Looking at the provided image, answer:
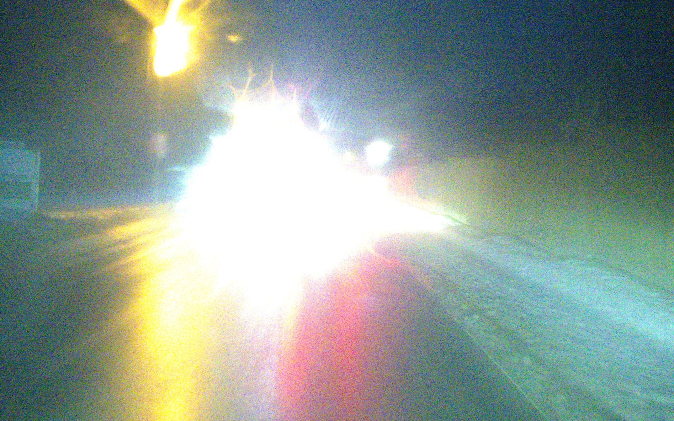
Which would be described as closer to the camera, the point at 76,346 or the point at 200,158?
the point at 76,346

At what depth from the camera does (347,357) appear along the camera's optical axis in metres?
11.0

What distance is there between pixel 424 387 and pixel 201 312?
5.54 meters

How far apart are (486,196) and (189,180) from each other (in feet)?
122

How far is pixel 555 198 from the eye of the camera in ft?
75.6

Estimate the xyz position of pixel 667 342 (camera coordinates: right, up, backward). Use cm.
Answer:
(306, -121, -1127)

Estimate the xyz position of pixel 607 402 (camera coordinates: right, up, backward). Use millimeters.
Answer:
(1834, -1295, -8265)

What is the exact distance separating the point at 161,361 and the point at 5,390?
1.82 m

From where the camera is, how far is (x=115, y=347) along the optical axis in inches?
445

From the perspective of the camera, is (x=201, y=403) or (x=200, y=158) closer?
(x=201, y=403)

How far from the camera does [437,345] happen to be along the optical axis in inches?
461

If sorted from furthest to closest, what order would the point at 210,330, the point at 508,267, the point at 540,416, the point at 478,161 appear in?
the point at 478,161 → the point at 508,267 → the point at 210,330 → the point at 540,416

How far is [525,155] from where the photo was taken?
2722 centimetres

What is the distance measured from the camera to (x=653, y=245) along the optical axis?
51.7ft

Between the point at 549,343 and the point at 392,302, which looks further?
the point at 392,302

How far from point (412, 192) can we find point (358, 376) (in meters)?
60.0

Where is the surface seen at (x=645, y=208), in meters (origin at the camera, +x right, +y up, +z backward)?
(4.11, 0.03, -16.24)

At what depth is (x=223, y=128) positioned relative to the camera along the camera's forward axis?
6958cm

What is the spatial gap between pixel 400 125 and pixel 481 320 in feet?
188

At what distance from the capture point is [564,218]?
22.1 metres

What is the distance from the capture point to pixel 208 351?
435 inches

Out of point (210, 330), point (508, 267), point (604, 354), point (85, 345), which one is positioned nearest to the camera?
point (604, 354)

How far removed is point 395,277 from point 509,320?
20.5 ft
